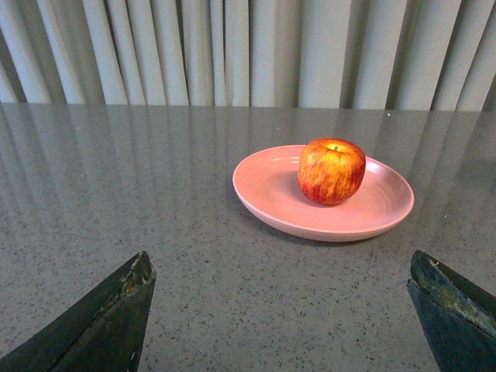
[request] Pushing the apple leftward: does that bring it nearer the image centre?
[reply] yes
[request] Once the photo is flipped left to right, which side of the frame holds the apple, right or left?
[reply] left
